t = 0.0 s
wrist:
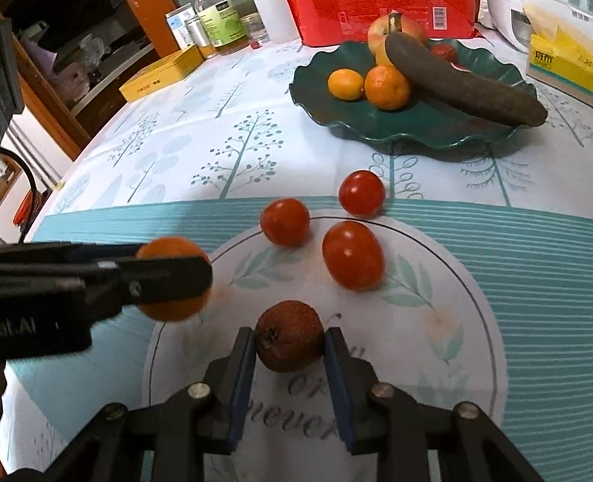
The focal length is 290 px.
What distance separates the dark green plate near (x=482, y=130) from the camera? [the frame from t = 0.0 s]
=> The camera is 6.8 inches from the dark green plate near (x=482, y=130).
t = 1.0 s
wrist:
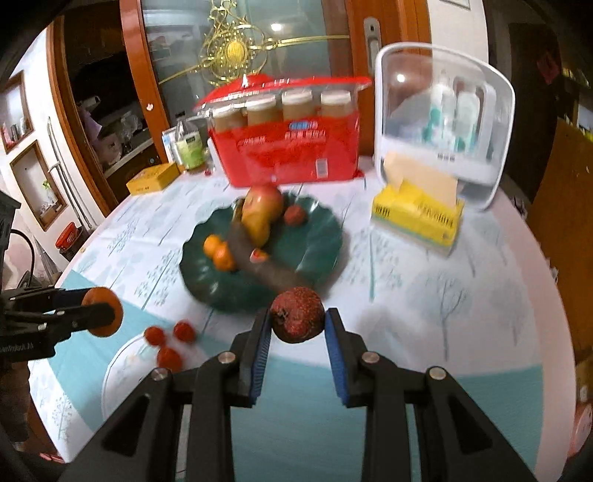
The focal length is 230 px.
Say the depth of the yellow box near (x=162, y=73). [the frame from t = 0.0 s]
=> I'd say 18.6 inches.
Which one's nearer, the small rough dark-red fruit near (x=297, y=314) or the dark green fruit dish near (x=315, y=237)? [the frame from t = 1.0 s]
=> the small rough dark-red fruit
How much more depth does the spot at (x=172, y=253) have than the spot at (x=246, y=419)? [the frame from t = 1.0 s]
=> About 7.2 inches further away.
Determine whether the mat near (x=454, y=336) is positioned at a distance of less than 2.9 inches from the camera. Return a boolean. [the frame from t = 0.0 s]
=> False
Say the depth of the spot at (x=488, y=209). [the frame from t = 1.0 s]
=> The spot at (x=488, y=209) sits about 13.5 inches away.
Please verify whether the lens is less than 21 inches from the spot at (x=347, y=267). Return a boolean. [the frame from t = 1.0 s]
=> True
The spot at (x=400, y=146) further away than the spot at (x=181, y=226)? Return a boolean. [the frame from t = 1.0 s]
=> False
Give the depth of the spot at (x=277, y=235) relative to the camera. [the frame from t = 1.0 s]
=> Around 13.8 inches.
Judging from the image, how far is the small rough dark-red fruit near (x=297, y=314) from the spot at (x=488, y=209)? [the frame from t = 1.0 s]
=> Approximately 18.8 inches.
